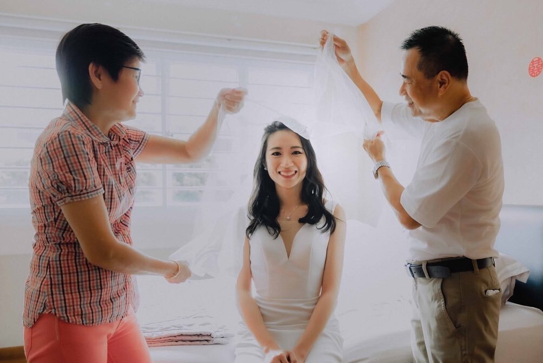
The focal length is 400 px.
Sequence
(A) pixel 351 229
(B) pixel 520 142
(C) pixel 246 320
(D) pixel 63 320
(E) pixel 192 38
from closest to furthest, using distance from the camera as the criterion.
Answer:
(D) pixel 63 320
(C) pixel 246 320
(B) pixel 520 142
(A) pixel 351 229
(E) pixel 192 38

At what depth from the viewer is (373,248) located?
8.21 feet

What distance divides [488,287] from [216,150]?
1310 mm

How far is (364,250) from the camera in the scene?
8.30 feet

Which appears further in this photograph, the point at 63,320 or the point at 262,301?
the point at 262,301

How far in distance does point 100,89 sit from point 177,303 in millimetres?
1589

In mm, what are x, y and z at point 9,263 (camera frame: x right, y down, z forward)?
(-1924, 606, 2900)

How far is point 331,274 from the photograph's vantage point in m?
1.80

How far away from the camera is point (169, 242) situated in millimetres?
3266

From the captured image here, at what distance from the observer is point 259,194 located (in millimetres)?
1999

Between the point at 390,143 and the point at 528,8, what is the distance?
101 centimetres

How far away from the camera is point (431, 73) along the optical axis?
139 cm

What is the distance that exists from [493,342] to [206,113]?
98.7 inches

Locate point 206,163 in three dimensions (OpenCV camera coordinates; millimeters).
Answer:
(-331, -93, 2023)

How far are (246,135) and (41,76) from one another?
206 cm

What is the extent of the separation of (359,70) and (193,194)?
193 centimetres

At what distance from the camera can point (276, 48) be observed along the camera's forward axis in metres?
3.47

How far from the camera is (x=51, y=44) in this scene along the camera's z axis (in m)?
3.02

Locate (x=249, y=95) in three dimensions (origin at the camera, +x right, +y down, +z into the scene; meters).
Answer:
(-0.11, -0.43, 1.97)

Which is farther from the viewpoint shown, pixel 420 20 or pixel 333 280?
pixel 420 20

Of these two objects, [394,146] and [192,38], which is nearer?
[394,146]

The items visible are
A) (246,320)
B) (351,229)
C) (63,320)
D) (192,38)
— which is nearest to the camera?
(63,320)

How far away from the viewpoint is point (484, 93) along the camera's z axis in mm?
2334
